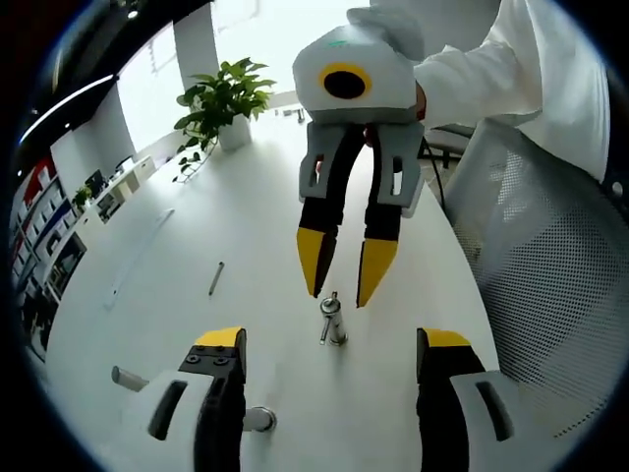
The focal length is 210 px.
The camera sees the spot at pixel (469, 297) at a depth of 7.1 inches.
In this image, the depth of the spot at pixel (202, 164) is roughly 24.6 inches.
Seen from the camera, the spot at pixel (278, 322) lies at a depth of 7.6 inches.
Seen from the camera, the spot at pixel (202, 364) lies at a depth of 2.5 inches.
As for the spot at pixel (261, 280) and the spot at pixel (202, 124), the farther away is the spot at pixel (202, 124).
